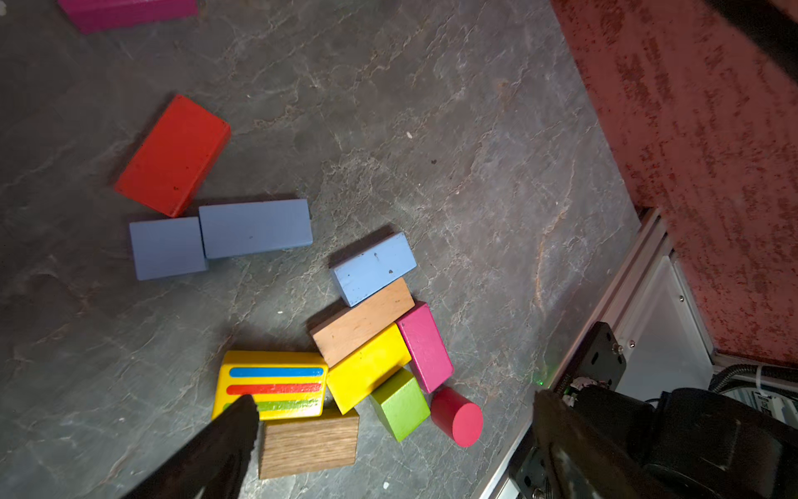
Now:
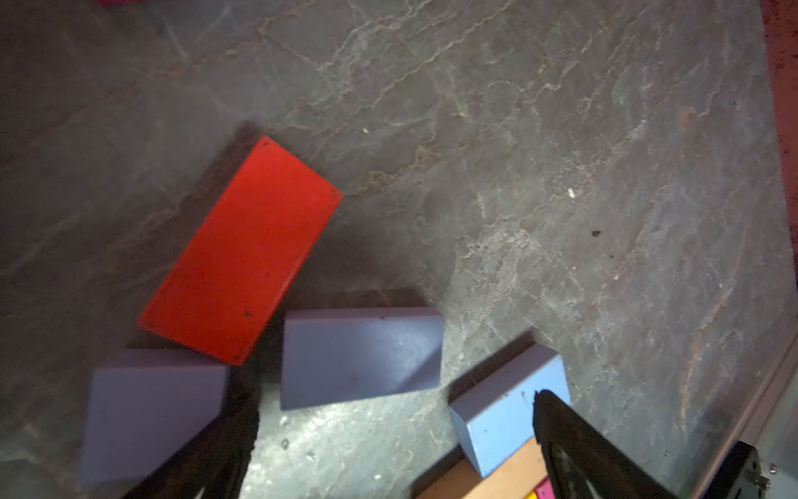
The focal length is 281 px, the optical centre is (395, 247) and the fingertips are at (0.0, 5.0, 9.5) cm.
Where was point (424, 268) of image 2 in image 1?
[300, 179]
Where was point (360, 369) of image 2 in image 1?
[254, 232]
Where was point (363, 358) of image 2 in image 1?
[256, 226]
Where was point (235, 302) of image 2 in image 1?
[167, 182]
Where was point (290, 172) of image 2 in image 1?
[196, 113]
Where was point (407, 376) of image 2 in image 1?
[286, 235]
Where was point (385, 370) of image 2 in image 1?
[271, 232]
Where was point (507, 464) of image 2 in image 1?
[369, 300]
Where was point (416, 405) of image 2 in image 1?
[304, 267]
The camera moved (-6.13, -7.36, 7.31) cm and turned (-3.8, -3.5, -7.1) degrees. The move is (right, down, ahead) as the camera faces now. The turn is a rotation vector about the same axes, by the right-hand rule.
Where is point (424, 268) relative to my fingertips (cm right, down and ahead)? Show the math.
Same point in image 1: (300, 179)
Lens distortion: small
Corrected for the turn = (300, 179) rotated by (3.8, 3.5, 7.1) degrees = (327, 150)
Disparity in y = 150 - 268 = -118 px
Pixels from centre = 150 - 247 = -97 px
Depth = (focal length * move down - pixels from centre * move ahead) / disparity = (281 * (-7.36) - (-97) * 7.31) / (-118) = (-2068.16 - (-709.07)) / (-118) = -1359.09 / (-118) = 11.5 cm
Right of the camera = (x - centre x) * depth / focal length = (424 - 395) * 11.5 / 281 = 1.2 cm
Down from the camera = (y - centre y) * depth / focal length = (268 - 247) * 11.5 / 281 = 0.9 cm
From the fingertips = (right, down, depth) - fingertips = (1.2, 0.9, 11.5) - (0.0, 5.0, 9.5) = (1.2, -4.1, 2.0) cm
Is that point where the fingertips would close? no
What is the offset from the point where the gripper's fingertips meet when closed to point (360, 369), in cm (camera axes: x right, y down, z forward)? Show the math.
Same point in image 1: (254, 232)
Lens distortion: small
Corrected for the turn = (254, 232) rotated by (3.8, 3.5, 7.1) degrees = (278, 198)
Disparity in y = 198 - 369 = -171 px
Pixels from centre = 198 - 247 = -49 px
Depth = (focal length * move down - pixels from centre * move ahead) / disparity = (281 * (-7.36) - (-49) * 7.31) / (-171) = (-2068.16 - (-358.19)) / (-171) = -1709.97 / (-171) = 10.0 cm
Right of the camera ~ -1.3 cm
Down from the camera ~ 4.1 cm
From the fingertips = (right, down, depth) - fingertips = (-1.3, 4.1, 10.0) - (0.0, 5.0, 9.5) = (-1.3, -0.9, 0.5) cm
Is that point where the fingertips would close? maybe
